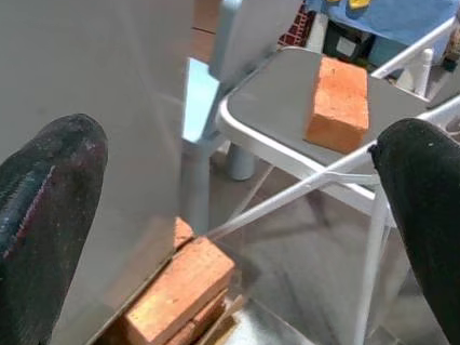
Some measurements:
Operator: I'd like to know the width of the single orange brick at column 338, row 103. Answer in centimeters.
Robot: 10.3 cm
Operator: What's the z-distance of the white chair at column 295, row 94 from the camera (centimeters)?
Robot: 85.2 cm
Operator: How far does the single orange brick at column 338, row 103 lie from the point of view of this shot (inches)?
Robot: 29.9 in
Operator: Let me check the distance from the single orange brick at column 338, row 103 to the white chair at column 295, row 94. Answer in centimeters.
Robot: 11.0 cm
